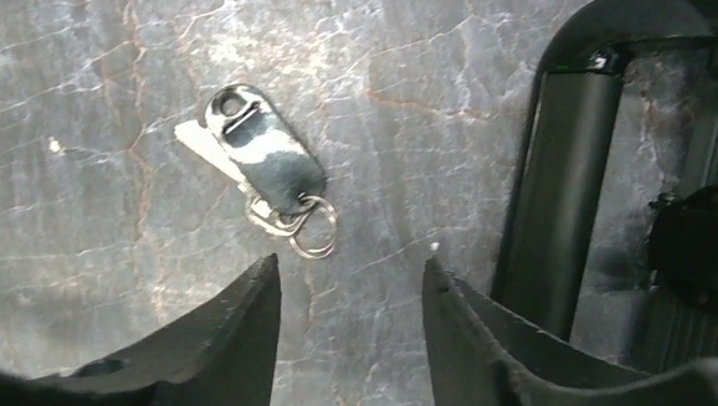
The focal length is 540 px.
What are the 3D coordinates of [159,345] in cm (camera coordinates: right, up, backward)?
(-3.2, -2.3, -8.5)

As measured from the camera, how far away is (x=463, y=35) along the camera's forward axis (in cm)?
17.8

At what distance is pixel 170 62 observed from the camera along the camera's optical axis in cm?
17.6

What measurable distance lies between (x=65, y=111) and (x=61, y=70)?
0.53 inches

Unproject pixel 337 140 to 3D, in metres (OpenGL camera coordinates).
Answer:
(-0.007, 0.021, -0.179)

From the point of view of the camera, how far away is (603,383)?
2.60 inches

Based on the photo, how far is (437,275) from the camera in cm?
13.0

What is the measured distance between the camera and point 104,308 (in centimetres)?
18.1

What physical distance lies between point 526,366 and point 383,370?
11.5 cm

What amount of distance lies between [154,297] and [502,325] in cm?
12.8

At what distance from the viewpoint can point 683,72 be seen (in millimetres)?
180

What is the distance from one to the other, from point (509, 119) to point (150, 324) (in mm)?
140

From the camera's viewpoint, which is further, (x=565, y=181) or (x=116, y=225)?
(x=116, y=225)

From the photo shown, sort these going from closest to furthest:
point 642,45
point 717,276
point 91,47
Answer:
point 717,276 → point 642,45 → point 91,47

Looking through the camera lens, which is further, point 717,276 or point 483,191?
point 483,191

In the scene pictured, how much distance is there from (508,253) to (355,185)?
0.177 feet

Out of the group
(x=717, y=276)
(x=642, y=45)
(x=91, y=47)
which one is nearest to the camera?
(x=717, y=276)

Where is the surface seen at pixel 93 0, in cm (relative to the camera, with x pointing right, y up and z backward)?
(-8.7, 6.6, -17.5)

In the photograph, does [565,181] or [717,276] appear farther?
[565,181]

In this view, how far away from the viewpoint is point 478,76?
0.179 meters

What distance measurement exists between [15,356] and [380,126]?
0.147 meters

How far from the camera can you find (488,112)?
0.180 m

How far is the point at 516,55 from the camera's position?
0.586 ft
